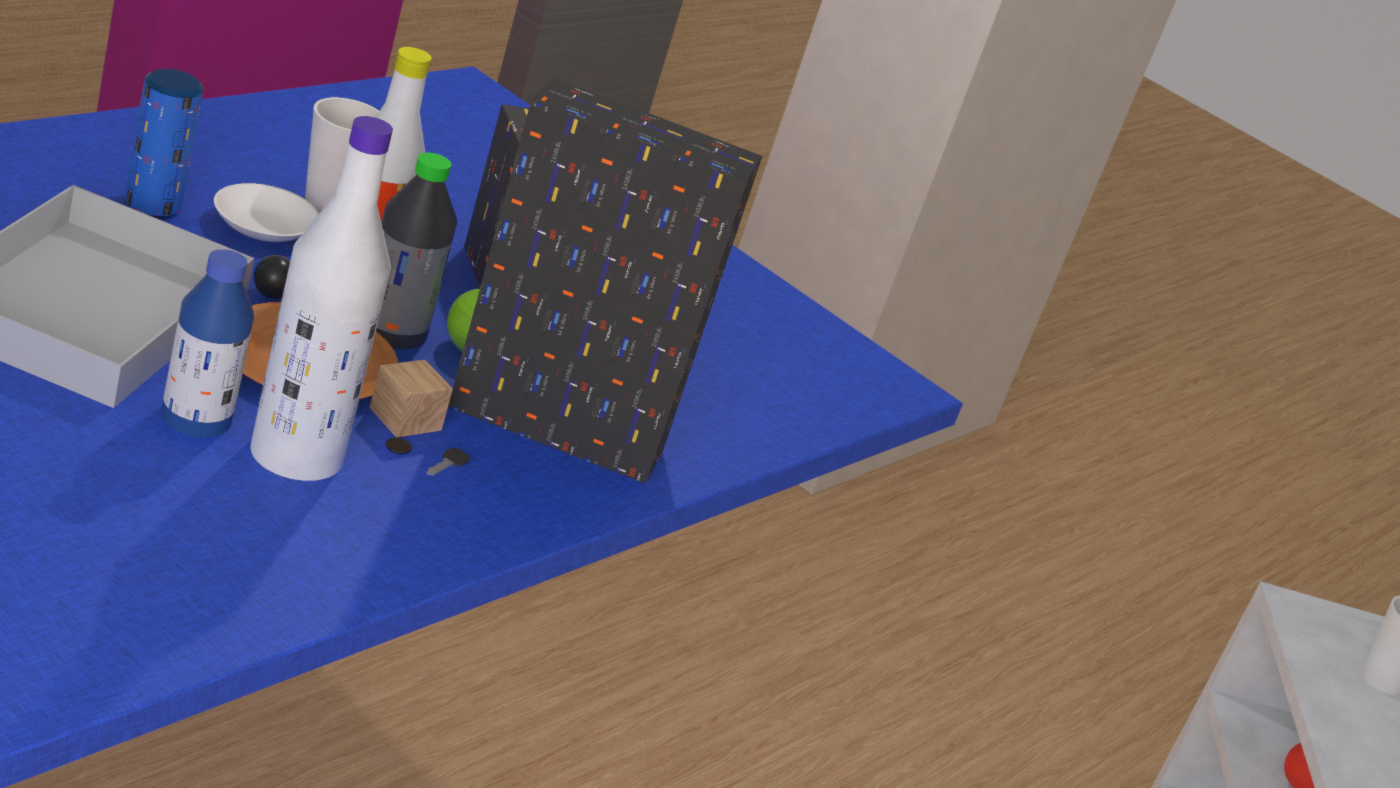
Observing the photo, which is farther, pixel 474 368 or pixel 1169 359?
pixel 1169 359

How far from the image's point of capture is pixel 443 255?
72.38 inches

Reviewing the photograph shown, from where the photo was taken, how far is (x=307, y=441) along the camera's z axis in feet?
5.37

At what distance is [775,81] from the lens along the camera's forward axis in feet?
17.48

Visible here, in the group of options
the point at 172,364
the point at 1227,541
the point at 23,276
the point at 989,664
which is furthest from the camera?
the point at 1227,541

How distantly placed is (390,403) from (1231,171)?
4431mm

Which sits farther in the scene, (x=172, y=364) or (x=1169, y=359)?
(x=1169, y=359)

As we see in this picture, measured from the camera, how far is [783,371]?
204.7cm

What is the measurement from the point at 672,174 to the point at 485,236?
0.39 m

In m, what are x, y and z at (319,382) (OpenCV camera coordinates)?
(-0.297, -0.009, 1.609)

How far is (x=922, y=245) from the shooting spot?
3.43 m

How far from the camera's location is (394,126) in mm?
1870

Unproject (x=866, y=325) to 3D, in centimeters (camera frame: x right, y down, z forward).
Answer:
(28.1, -11.6, 348.4)

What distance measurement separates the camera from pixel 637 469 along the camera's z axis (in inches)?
70.61

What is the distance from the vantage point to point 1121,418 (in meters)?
4.26

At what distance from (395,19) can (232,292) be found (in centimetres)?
210.4

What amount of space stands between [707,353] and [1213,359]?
2855 mm
